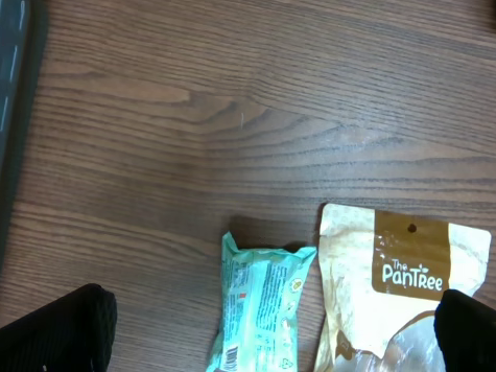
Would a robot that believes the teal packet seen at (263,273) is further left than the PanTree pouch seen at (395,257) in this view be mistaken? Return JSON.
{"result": "no"}
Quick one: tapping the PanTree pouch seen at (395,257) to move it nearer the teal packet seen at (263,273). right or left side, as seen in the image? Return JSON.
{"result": "right"}
